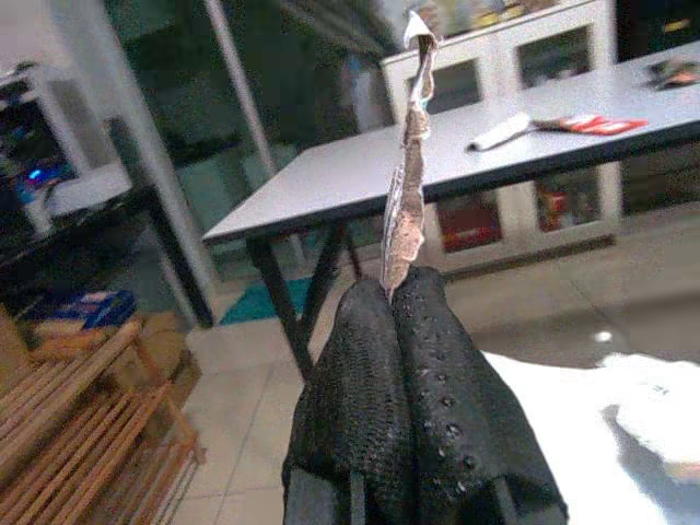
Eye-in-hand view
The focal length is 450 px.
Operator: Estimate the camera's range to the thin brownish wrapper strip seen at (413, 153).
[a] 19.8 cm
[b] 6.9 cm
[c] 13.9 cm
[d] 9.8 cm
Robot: d
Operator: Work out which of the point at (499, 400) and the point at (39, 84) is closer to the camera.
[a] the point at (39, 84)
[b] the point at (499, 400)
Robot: b
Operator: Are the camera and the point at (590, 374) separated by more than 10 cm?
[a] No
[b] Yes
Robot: b
